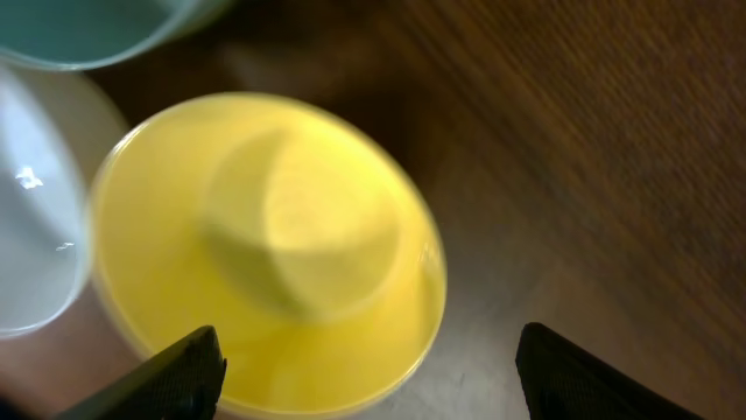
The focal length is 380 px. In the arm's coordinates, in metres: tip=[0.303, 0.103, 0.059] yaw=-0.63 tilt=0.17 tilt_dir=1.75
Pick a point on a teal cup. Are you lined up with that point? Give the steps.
Teal cup: pixel (61, 34)
Spot straight below the gripper: (392, 239)
Gap right in the picture: about -0.109 m
Gap up in the picture: about 0.076 m
Picture right, in the arm's axes = (cos(yaw), sin(yaw)) = (cos(-0.63), sin(-0.63)) = (0.808, -0.589)
Picture up, in the arm's axes = (-sin(yaw), cos(yaw)) = (0.589, 0.808)
Move = gap right * picture right + gap up * picture up = -0.109 * (0.808, -0.589) + 0.076 * (0.589, 0.808) = (-0.043, 0.126) m
Goal = tip + move = (0.303, 0.103) + (-0.043, 0.126) = (0.260, 0.229) m
Length of the move = sqrt((-0.043)^2 + 0.126^2) = 0.133 m
Lined up (within 0.02 m)? 0.133 >= 0.02, so no
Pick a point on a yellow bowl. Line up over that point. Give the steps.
Yellow bowl: pixel (268, 240)
Spot straight below the gripper: (392, 239)
Gap right in the picture: about -0.056 m
Gap up in the picture: about -0.005 m
Picture right, in the arm's axes = (cos(yaw), sin(yaw)) = (cos(-0.63), sin(-0.63)) = (0.808, -0.589)
Picture up, in the arm's axes = (-sin(yaw), cos(yaw)) = (0.589, 0.808)
Move = gap right * picture right + gap up * picture up = -0.056 * (0.808, -0.589) + (-0.005) * (0.589, 0.808) = (-0.048, 0.029) m
Goal = tip + move = (0.303, 0.103) + (-0.048, 0.029) = (0.255, 0.132) m
Length of the move = sqrt((-0.048)^2 + 0.029^2) = 0.056 m
Lined up already (within 0.02 m)? 0.056 >= 0.02, so no
